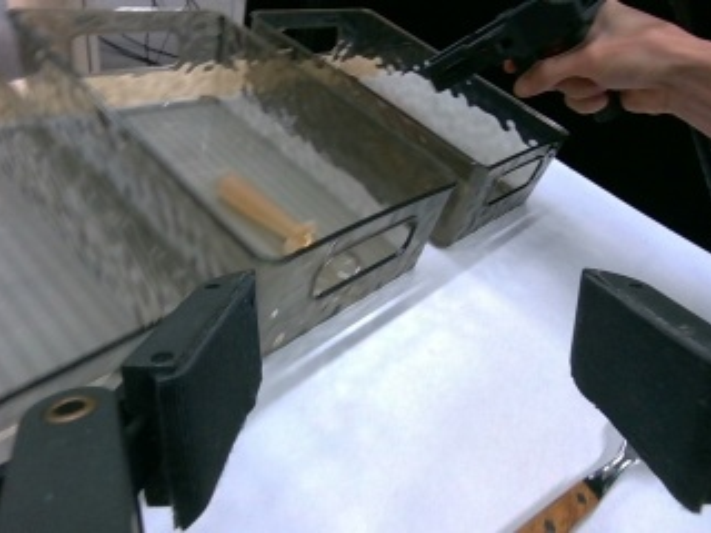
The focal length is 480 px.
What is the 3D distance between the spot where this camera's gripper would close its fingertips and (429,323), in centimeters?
20.4

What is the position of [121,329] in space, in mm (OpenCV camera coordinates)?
(-119, 32, 250)

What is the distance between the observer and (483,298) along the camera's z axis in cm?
34.4

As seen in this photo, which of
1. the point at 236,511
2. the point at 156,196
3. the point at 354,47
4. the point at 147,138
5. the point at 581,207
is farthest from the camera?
the point at 354,47

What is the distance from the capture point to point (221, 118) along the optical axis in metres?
0.42

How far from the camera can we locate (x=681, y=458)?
71 millimetres

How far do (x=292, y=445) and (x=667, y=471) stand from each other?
0.18 meters

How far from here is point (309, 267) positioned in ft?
0.75

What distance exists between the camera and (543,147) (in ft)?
1.26

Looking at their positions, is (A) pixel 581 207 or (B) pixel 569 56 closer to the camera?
(B) pixel 569 56

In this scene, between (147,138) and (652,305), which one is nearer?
(652,305)

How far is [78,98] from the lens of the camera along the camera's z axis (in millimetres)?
269

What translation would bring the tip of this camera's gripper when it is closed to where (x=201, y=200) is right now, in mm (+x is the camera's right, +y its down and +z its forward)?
(-85, -37, 109)

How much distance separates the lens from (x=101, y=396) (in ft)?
0.22

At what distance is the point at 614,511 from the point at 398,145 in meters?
0.25

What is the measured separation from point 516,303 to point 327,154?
182 millimetres

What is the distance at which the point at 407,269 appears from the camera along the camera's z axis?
0.34 m

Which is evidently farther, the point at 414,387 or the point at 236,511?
the point at 414,387

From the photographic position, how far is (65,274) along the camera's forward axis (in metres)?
0.27

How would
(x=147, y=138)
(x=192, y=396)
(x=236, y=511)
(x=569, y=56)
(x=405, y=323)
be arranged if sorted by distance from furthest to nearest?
(x=147, y=138) → (x=569, y=56) → (x=405, y=323) → (x=236, y=511) → (x=192, y=396)

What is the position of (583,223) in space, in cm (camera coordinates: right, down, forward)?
(22.6, -4.3, 46.7)

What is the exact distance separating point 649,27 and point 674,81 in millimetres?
40

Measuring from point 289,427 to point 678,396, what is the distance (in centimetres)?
19.3

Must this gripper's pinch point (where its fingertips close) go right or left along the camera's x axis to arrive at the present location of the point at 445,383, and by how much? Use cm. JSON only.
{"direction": "right", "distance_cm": 3.8}

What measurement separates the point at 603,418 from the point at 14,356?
319mm

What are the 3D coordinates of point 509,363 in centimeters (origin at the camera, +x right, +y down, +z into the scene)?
(9.9, 6.2, 30.5)

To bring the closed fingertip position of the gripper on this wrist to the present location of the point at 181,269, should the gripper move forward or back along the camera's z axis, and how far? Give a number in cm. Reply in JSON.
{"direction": "forward", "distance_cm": 8.3}
